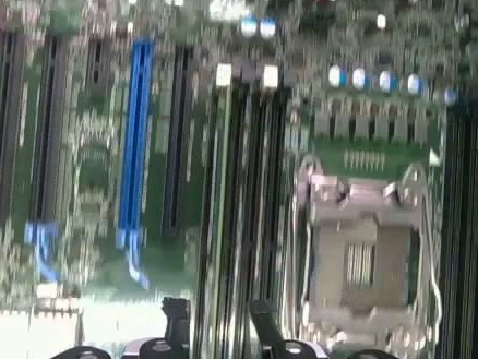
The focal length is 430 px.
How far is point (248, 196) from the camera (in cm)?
21.3
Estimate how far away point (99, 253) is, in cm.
20.7
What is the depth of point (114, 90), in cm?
21.1
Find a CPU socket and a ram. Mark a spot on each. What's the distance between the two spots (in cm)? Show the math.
CPU socket: pixel (360, 253), depth ~ 21.6 cm
Ram: pixel (215, 204), depth ~ 21.1 cm
Difference in the image plane ~ 7.8 cm
Depth difference = 21.6 - 21.1 = 0.5 cm
Total distance = sqrt(difference in the image plane**2 + depth difference**2) = sqrt(7.8**2 + 0.5**2) = 7.8 cm
